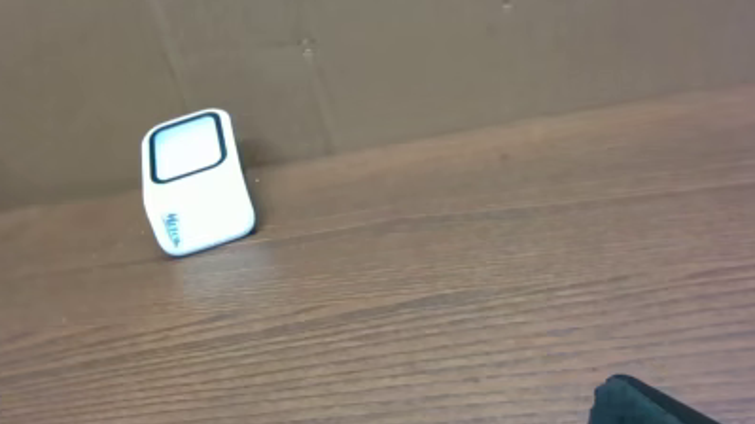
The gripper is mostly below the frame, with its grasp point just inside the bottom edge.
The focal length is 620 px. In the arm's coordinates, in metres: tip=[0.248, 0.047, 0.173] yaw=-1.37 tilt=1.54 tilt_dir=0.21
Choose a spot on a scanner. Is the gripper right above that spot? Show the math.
Scanner: at (195, 182)
Where the gripper would land: below the picture
Gap right in the picture: about -0.135 m
Gap up in the picture: about 0.405 m
Picture right, in the arm's axes = (cos(yaw), sin(yaw)) = (cos(-1.37), sin(-1.37)) = (0.199, -0.980)
Picture up, in the arm's axes = (-sin(yaw), cos(yaw)) = (0.980, 0.199)
Move = gap right * picture right + gap up * picture up = -0.135 * (0.199, -0.980) + 0.405 * (0.980, 0.199) = (0.370, 0.213) m
Goal = tip + move = (0.248, 0.047) + (0.370, 0.213) = (0.618, 0.260) m
Length of the move = sqrt(0.370^2 + 0.213^2) = 0.427 m
Lined up (within 0.02 m)? 0.427 >= 0.02, so no
